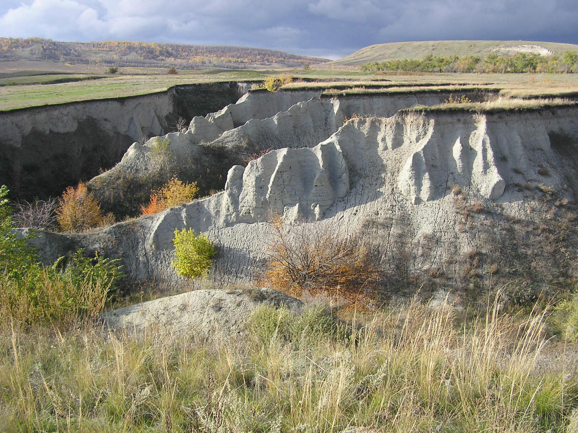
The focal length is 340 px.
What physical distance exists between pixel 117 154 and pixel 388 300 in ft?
101

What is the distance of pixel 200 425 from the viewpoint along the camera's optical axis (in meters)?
3.84

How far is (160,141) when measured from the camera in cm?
2603

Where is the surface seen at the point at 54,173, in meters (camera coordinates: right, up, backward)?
(-20.78, 3.77, -30.34)

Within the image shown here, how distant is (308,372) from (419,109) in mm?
16497

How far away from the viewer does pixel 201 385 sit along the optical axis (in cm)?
461

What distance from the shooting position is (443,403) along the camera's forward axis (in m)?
4.20

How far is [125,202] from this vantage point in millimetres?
24734

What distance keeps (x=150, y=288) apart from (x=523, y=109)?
20772mm

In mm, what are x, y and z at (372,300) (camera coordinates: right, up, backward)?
(3444, -3480, -14172)

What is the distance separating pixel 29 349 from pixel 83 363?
1219mm

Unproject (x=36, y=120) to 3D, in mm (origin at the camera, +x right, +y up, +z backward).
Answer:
(-22598, 8602, -30625)

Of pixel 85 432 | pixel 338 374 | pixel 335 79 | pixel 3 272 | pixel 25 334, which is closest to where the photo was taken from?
pixel 85 432

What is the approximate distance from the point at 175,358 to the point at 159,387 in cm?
81

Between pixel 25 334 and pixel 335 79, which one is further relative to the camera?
pixel 335 79

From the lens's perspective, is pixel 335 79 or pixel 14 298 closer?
pixel 14 298

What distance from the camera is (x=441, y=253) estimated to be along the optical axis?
49.3 feet

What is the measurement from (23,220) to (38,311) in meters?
15.7

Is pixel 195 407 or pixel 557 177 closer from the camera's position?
pixel 195 407

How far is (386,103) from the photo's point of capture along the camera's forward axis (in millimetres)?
27922

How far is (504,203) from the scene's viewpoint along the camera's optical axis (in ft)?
51.9

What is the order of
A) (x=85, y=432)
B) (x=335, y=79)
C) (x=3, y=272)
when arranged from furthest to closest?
(x=335, y=79) > (x=3, y=272) > (x=85, y=432)

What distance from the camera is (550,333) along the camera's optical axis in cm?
1174
